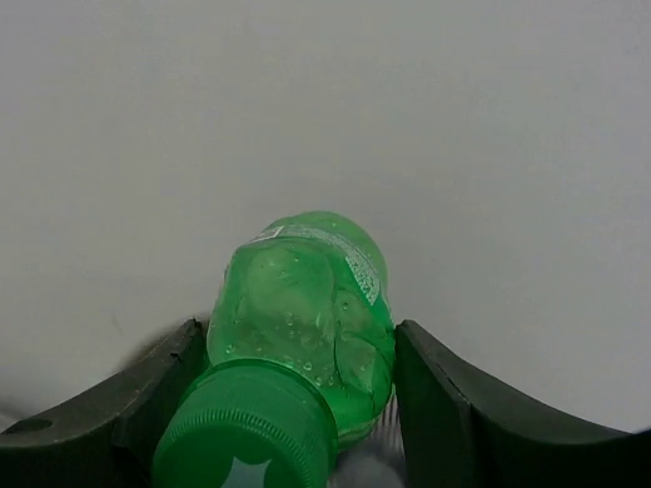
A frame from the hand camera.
Compute the depth of point (127, 104) in camera coordinates. Answer in cm. Digits only.
39.4
From point (321, 257), how far is the green bottle at (303, 299)? Answer in cm. Digits only.
1.4
I want to know how far point (374, 343) is from the camera. Answer in cm. Digits only.
12.7
